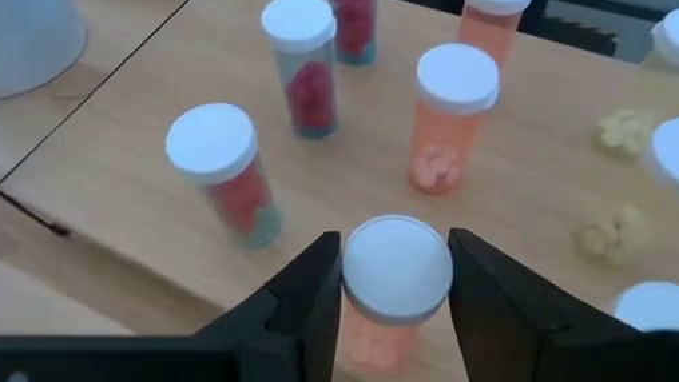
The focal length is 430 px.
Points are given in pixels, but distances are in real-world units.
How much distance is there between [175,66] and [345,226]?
13.4cm

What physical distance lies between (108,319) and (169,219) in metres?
0.069

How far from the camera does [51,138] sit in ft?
0.699

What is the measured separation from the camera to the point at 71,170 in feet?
0.665

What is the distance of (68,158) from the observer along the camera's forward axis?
0.206 m

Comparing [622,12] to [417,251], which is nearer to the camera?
[417,251]

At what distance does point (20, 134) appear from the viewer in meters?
0.274

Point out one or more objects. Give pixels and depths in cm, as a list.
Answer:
- shelf (132, 94): 22.6 cm
- pinkish white-capped medicine bottle (388, 322): 9.4 cm

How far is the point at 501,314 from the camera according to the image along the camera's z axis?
0.235 ft

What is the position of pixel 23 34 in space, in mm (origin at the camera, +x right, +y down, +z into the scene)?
(-195, -97, 266)

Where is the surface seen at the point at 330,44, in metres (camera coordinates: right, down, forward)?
(-0.003, -0.056, 0.164)

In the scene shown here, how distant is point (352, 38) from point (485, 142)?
0.084 metres

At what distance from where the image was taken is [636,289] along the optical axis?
10.3 centimetres

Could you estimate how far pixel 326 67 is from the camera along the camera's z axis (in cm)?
17.3

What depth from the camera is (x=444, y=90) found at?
0.444ft

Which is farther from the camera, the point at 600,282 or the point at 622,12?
the point at 622,12

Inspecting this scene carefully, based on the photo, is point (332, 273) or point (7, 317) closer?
point (332, 273)

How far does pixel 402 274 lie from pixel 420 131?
0.249ft
